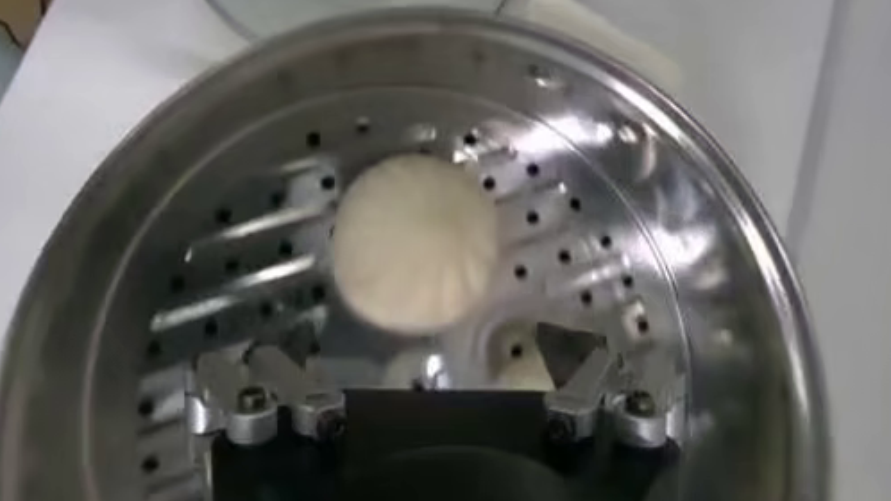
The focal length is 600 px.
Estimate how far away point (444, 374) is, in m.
0.28
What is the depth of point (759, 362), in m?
0.24
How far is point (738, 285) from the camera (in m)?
0.25
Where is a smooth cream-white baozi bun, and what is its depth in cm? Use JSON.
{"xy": [417, 224], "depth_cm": 24.2}
